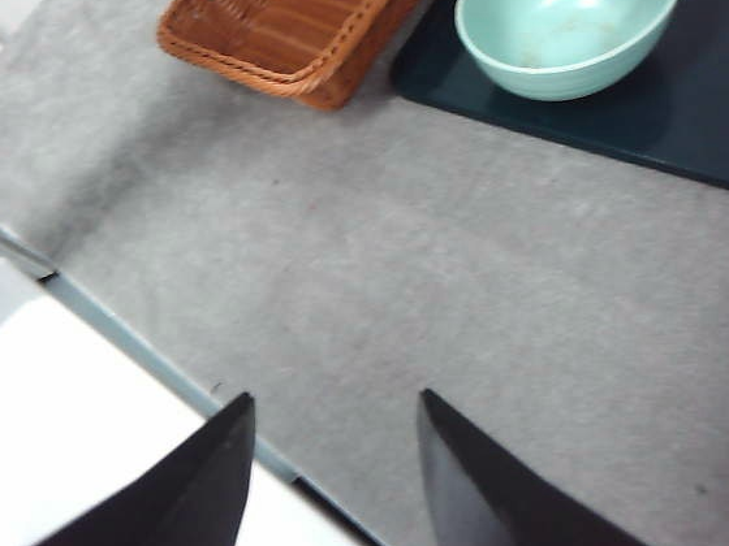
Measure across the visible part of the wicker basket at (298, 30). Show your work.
Physical span ≈ 18.6 cm
Edge pixels: (158, 34), (391, 34)
Span in the image = 391 - 158 = 233 px
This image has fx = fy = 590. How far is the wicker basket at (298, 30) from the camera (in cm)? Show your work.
Distance = focal length × physical span / span in the image = 590 × 18.6 / 233 = 47.1 cm
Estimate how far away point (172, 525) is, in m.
0.077
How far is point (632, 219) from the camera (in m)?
0.324
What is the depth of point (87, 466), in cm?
39.8
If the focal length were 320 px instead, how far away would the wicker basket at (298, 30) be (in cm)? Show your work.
Distance = focal length × physical span / span in the image = 320 × 18.6 / 233 = 25.5 cm
